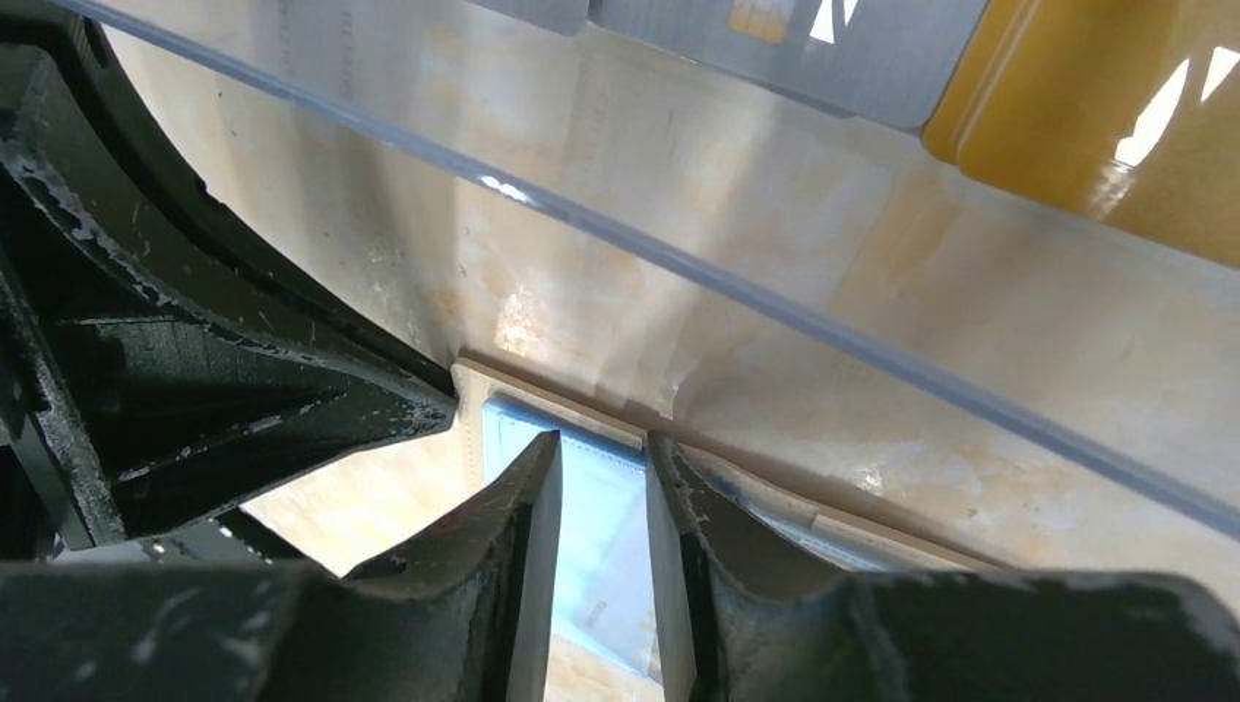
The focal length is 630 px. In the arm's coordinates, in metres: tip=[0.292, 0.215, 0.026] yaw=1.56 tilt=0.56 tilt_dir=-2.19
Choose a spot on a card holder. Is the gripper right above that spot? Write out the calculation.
Card holder: pixel (600, 556)
Where the gripper would land: (624, 417)
Offset right in the image ≈ -0.005 m
Offset up in the image ≈ -0.050 m
Image right, in the arm's axes = (cos(yaw), sin(yaw)) = (cos(1.56), sin(1.56)) = (0.011, 1.000)
Image up, in the arm's axes = (-sin(yaw), cos(yaw)) = (-1.000, 0.011)
Move = offset right · image right + offset up · image up = -0.005 · (0.011, 1.000) + (-0.050) · (-1.000, 0.011) = (0.050, -0.006) m
Goal = tip + move = (0.292, 0.215) + (0.050, -0.006) = (0.342, 0.209) m
Length of the move = √(0.050² + (-0.006)²) = 0.050 m
Lined up (within 0.02 m)? 0.050 ≥ 0.02, so no
